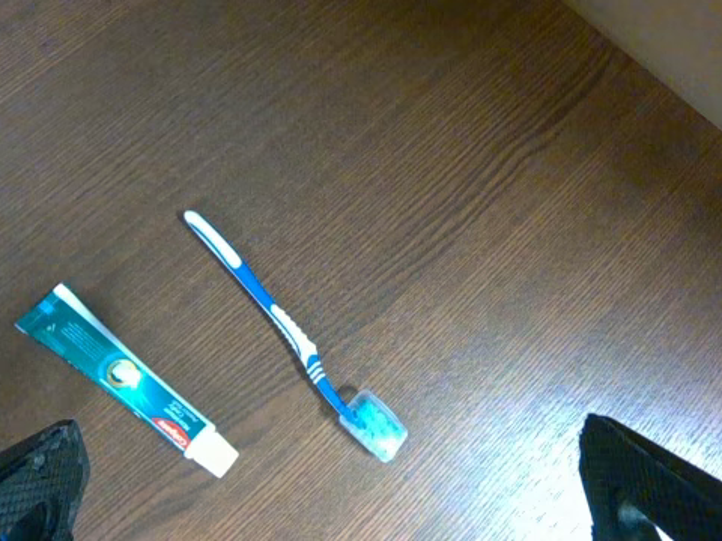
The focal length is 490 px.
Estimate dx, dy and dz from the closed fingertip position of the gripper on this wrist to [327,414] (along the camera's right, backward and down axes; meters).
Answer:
(-0.012, -0.190, 0.049)

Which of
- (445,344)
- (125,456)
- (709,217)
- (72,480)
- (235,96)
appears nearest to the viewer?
(72,480)

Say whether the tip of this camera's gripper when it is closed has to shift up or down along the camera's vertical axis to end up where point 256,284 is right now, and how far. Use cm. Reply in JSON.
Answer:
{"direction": "up", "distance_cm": 2.6}

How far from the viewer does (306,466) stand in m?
0.276

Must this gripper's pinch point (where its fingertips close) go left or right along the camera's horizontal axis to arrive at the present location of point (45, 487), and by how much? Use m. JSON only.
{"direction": "left", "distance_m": 0.045}

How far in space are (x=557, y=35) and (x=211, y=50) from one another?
25.7 cm

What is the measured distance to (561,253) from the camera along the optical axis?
13.05 inches

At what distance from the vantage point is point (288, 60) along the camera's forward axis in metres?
0.341

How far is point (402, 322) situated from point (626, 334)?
0.473ft

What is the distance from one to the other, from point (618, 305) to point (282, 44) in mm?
289

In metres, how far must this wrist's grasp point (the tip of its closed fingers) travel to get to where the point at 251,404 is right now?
0.198

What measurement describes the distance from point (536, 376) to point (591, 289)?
0.070 metres

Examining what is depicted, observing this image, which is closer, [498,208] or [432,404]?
[432,404]

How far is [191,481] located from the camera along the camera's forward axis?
0.265 meters

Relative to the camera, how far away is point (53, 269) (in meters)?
0.282

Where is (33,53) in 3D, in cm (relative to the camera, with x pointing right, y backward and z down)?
(-22.6, -31.6, -15.1)

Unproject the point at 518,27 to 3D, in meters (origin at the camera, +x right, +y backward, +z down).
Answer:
(0.117, -0.375, -0.182)

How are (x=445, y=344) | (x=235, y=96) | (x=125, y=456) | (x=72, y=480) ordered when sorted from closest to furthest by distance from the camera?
(x=72, y=480), (x=125, y=456), (x=445, y=344), (x=235, y=96)

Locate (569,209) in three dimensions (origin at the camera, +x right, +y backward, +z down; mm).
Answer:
(139, -341, -41)

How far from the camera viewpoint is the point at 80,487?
0.296 ft

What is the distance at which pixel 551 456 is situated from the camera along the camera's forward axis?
29.7 centimetres

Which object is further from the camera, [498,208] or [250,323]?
[498,208]

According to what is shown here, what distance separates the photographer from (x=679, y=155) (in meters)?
0.364

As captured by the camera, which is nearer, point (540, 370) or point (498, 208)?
point (540, 370)

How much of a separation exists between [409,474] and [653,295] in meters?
0.197

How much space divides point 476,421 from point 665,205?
0.664ft

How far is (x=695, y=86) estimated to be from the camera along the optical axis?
36.8 centimetres
